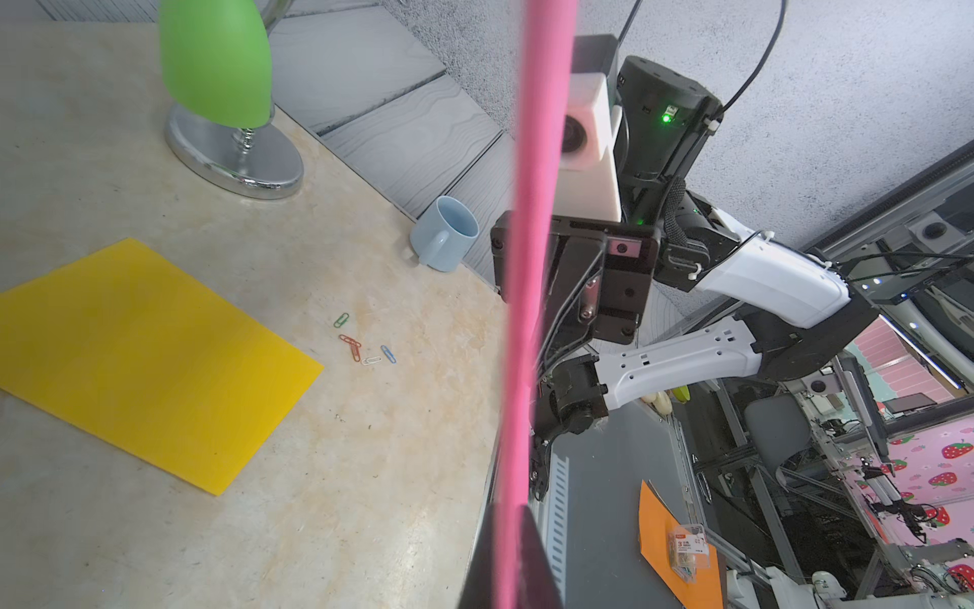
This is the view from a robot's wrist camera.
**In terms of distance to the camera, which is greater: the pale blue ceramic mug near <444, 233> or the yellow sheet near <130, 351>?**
The pale blue ceramic mug.

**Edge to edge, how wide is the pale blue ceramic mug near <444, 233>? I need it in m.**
0.097m.

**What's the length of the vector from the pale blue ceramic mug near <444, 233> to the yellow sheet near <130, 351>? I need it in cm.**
38.2cm.

